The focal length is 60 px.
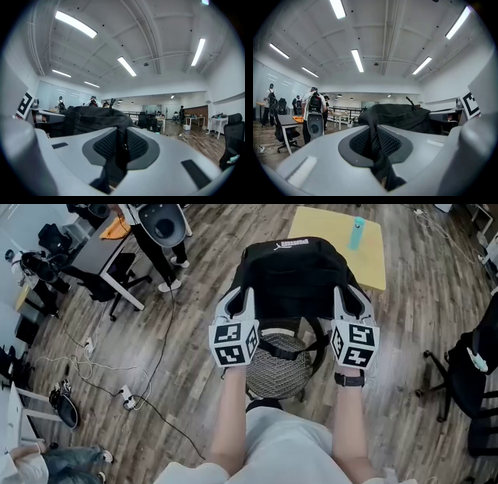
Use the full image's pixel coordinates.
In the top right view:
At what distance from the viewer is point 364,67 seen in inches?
135.56

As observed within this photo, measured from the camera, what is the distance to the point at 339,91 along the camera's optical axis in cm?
370.7

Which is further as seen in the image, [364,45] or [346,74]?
[346,74]

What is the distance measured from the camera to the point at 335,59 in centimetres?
262.4

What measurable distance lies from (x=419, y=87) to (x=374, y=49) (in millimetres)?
4125

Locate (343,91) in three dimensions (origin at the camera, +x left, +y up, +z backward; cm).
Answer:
(212.5, 34.8, -370.8)

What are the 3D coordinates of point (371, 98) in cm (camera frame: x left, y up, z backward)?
(26.5, -10.1, -529.7)

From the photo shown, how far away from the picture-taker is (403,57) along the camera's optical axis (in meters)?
2.44

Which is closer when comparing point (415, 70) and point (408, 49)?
point (408, 49)

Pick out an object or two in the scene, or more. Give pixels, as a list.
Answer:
- bag [400, 115]

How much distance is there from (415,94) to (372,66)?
144.25 inches

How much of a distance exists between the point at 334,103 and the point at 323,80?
248.3 cm

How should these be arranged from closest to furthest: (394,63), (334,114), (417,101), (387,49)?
(387,49)
(334,114)
(394,63)
(417,101)

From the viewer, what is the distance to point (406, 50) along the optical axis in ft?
6.61

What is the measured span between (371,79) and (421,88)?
3.95 m

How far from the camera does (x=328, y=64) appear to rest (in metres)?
2.94

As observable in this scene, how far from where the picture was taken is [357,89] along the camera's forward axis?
3733mm

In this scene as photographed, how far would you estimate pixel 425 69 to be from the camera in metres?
2.79
